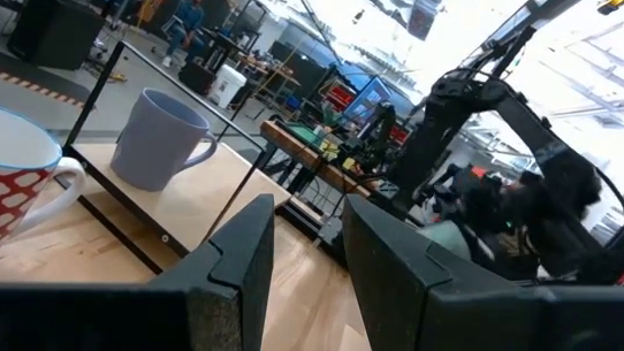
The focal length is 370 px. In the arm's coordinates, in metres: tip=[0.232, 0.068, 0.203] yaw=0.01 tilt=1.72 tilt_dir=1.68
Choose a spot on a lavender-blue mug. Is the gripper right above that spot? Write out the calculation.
Lavender-blue mug: pixel (166, 130)
Spot straight below the gripper: below the image
Error right in the image ≈ -0.103 m
Error up in the image ≈ 0.291 m
Image right, in the arm's axes = (cos(yaw), sin(yaw)) = (cos(0.01), sin(0.01)) = (1.000, 0.010)
Image up, in the arm's axes = (-sin(yaw), cos(yaw)) = (-0.010, 1.000)
Move = error right × image right + error up × image up = -0.103 × (1.000, 0.010) + 0.291 × (-0.010, 1.000) = (-0.106, 0.290) m
Goal = tip + move = (0.232, 0.068) + (-0.106, 0.290) = (0.126, 0.358) m
Length of the move = √((-0.106)² + 0.290²) = 0.309 m
Lined up (within 0.02 m)? 0.309 ≥ 0.02, so no
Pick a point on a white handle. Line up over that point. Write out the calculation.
White handle: pixel (68, 166)
Spot straight below the gripper: below the image
Error right in the image ≈ -0.132 m
Error up in the image ≈ 0.179 m
Image right, in the arm's axes = (cos(yaw), sin(yaw)) = (cos(0.01), sin(0.01)) = (1.000, 0.010)
Image up, in the arm's axes = (-sin(yaw), cos(yaw)) = (-0.010, 1.000)
Move = error right × image right + error up × image up = -0.132 × (1.000, 0.010) + 0.179 × (-0.010, 1.000) = (-0.134, 0.178) m
Goal = tip + move = (0.232, 0.068) + (-0.134, 0.178) = (0.098, 0.246) m
Length of the move = √((-0.134)² + 0.178²) = 0.223 m
Lined up before moving (within 0.02 m)? 0.223 ≥ 0.02, so no
